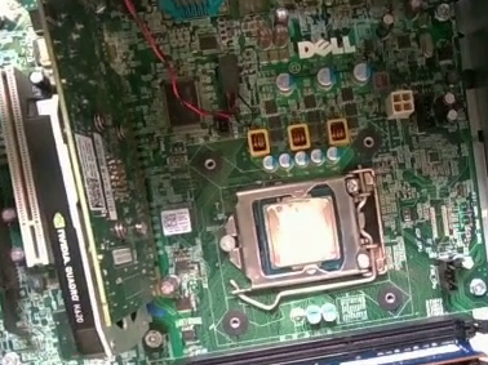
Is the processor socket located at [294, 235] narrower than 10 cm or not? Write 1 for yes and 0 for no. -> 1
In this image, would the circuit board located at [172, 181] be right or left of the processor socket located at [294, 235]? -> left
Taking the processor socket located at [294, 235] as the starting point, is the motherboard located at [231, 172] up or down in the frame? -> up
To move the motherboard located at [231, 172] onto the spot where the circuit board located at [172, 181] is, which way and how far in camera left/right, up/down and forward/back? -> 2.8 cm left / 0.4 cm down / 0.1 cm back
